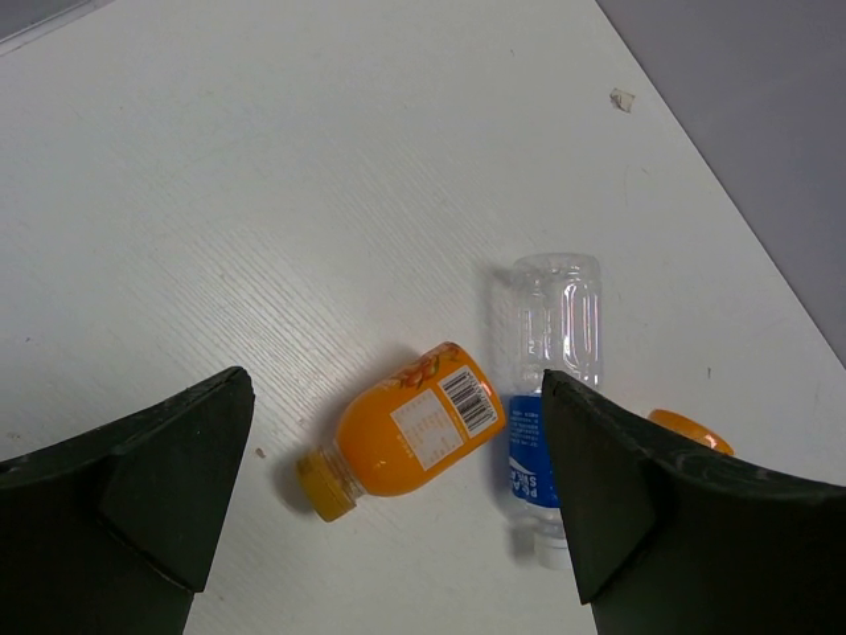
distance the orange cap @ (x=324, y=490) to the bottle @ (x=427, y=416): 6.8 cm.
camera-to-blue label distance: 33.2 cm.
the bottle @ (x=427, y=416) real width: 5.8 cm.
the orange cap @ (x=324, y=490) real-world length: 3.8 cm.
